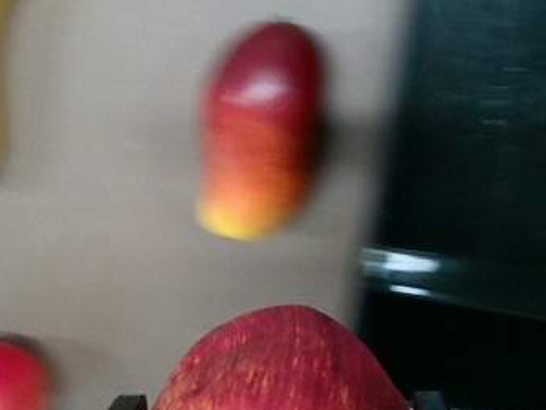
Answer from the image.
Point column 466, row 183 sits 35.4 centimeters from the camera.
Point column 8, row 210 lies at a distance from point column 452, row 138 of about 27.9 centimeters.
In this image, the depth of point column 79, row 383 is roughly 43.8 centimeters.
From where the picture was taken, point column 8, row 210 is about 40.6 centimeters away.
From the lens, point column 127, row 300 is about 41.3 centimeters away.
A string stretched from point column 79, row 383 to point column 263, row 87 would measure 25.8 centimeters.
